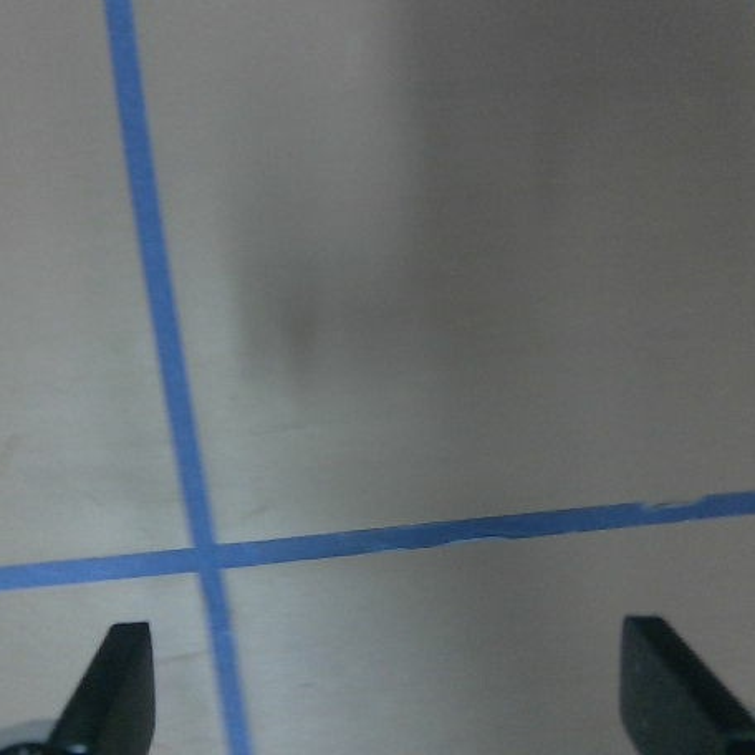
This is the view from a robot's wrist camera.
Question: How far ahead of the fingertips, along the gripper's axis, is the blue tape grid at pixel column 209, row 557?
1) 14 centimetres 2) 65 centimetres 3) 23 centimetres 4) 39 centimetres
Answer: 1

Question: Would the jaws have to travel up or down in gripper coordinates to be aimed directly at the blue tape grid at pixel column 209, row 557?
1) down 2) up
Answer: 1

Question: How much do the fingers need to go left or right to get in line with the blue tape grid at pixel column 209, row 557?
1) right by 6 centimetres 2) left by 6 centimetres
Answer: 2

